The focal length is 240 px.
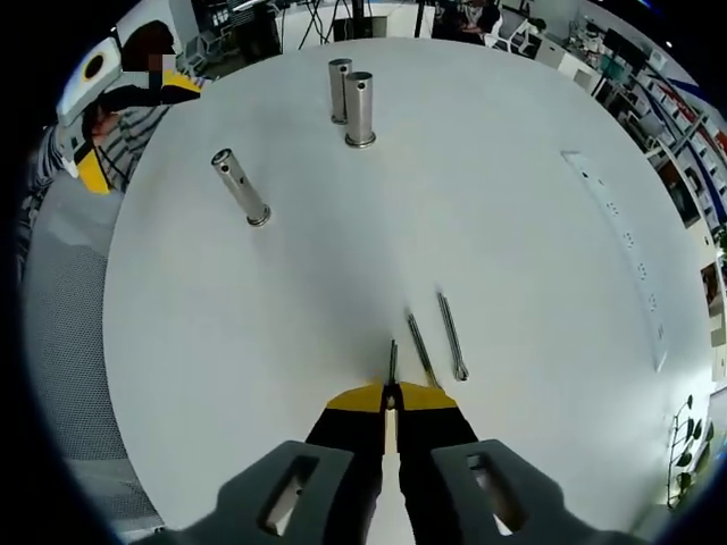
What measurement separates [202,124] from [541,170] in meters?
0.431

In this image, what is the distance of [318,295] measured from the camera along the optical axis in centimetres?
14.3

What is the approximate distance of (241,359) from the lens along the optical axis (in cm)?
12.8

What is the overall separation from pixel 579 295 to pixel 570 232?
6.1cm

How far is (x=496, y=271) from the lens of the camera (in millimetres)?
150

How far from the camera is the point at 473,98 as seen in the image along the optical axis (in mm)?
229

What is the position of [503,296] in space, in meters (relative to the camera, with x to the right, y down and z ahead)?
(0.083, 0.013, 0.144)

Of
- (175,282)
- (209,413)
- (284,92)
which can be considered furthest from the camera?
(284,92)

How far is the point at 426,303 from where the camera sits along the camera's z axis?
0.467 ft

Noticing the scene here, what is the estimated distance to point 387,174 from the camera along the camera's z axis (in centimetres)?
17.5

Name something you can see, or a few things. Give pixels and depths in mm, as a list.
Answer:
- cotter pin (392,359): 130 mm

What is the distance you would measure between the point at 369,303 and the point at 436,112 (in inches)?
8.48

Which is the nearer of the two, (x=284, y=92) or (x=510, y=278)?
(x=510, y=278)

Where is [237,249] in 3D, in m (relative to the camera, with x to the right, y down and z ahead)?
(-0.102, -0.021, 0.152)

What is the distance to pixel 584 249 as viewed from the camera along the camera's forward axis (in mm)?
159

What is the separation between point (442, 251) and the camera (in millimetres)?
154

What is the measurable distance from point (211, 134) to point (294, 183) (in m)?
0.178

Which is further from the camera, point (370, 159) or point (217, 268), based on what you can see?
point (370, 159)
